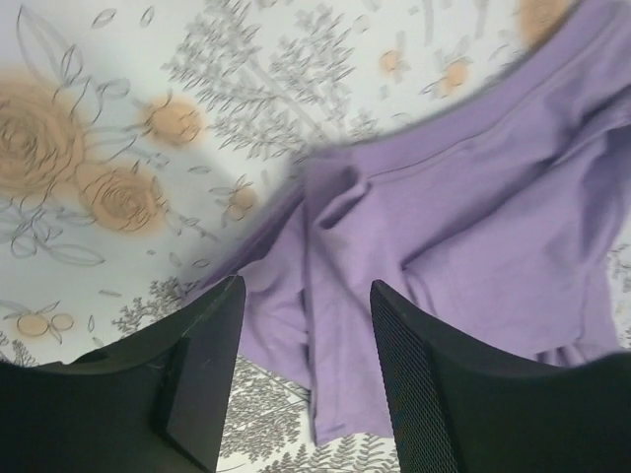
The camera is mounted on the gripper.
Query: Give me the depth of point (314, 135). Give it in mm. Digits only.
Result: 185
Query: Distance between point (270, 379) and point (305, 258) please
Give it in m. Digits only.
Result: 0.082
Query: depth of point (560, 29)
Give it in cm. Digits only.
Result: 22.1
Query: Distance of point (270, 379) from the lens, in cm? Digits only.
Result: 22.5
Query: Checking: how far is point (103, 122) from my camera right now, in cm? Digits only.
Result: 15.0
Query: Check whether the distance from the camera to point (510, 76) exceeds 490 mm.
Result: no
